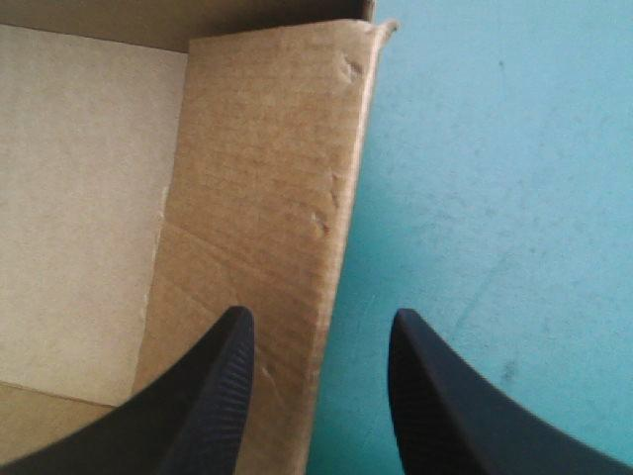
side offset from the gripper to the box located at x=122, y=192 (cm)	9 left
the box located at x=122, y=192 ahead of fingertips along the tool axis (cm)	12
